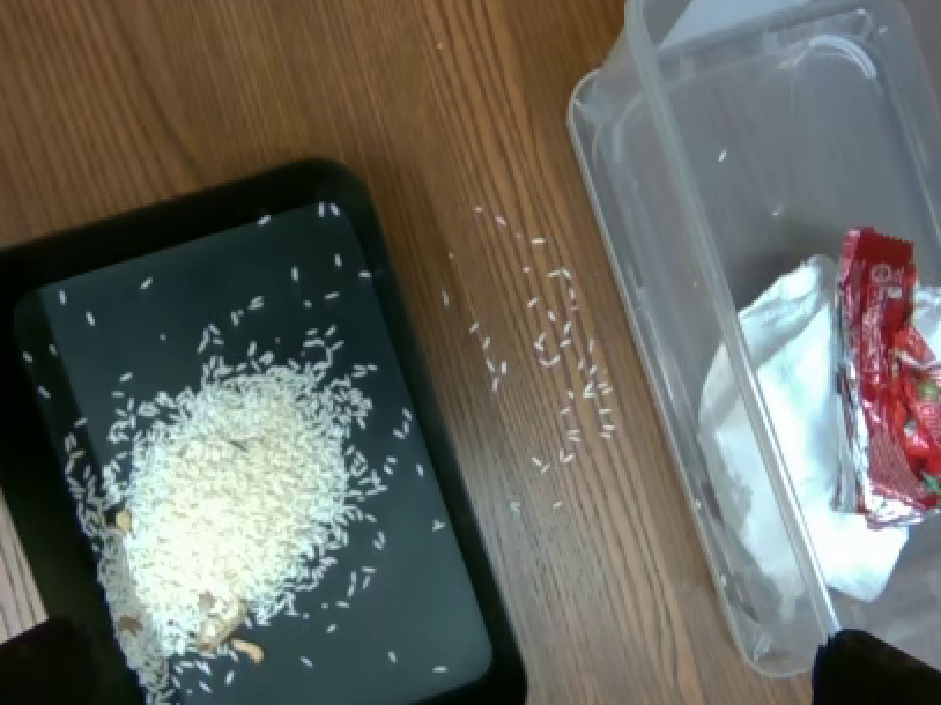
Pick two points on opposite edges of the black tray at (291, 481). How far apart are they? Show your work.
Real size ~ 19.2 cm
Opposite edges: (31, 568), (443, 432)
Size in pixels = sqrt((443 - 31)**2 + (568 - 432)**2) = 434 px
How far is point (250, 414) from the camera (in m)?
0.36
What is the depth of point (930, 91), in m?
0.39
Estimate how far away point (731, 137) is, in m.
0.38
